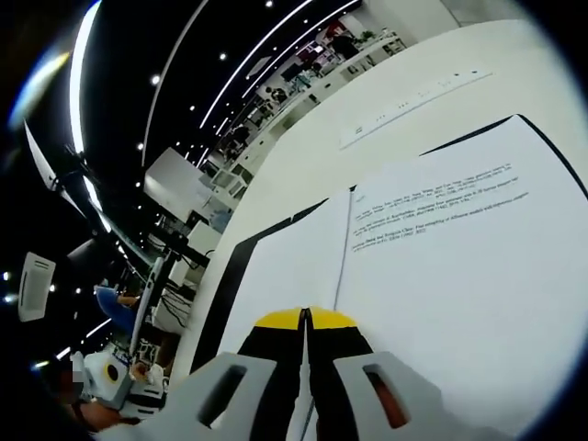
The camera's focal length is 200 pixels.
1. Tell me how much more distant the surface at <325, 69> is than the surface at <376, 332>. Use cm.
272.2 centimeters more distance.
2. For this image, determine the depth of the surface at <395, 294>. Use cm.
About 9.8 centimeters from the camera.
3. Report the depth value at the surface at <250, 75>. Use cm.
I'd say 433.9 centimeters.
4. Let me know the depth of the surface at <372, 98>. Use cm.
The camera is 33.7 centimeters from the surface at <372, 98>.
